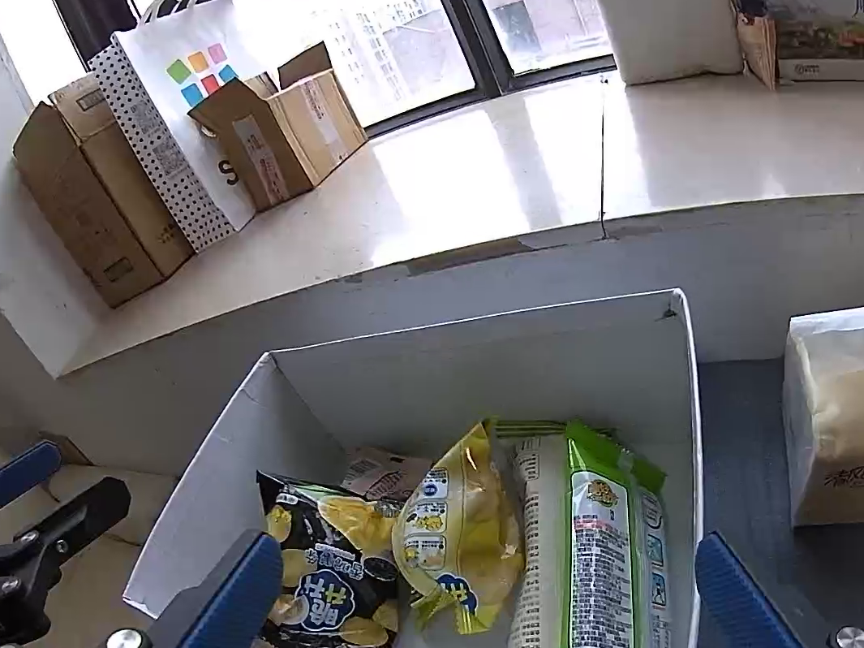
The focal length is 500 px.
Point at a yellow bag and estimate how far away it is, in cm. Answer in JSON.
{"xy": [458, 549], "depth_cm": 23.7}
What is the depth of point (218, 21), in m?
0.60
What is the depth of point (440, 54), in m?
0.71
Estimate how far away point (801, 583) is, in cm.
21.3
